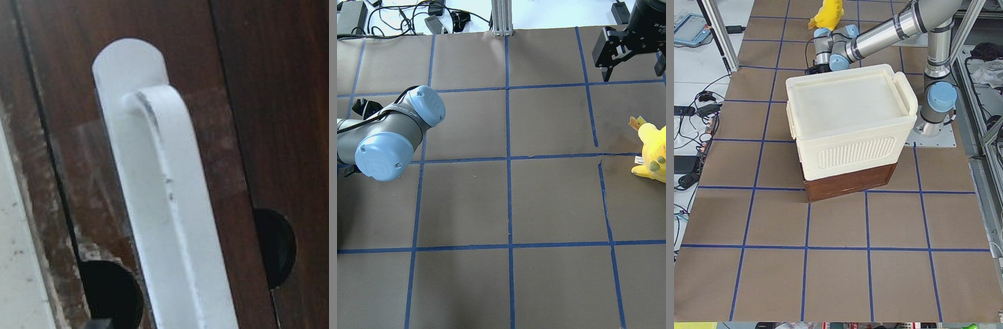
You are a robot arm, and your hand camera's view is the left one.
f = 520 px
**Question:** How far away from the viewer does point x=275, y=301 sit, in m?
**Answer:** 0.239 meters.

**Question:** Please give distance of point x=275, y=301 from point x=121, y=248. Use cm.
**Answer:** 8.0 centimeters.

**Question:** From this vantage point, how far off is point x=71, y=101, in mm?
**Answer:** 211 millimeters.

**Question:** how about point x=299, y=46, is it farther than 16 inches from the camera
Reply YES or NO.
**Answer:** NO.

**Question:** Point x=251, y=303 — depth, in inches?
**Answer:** 9.2 inches.

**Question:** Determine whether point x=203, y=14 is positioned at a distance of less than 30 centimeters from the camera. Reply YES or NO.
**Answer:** YES.

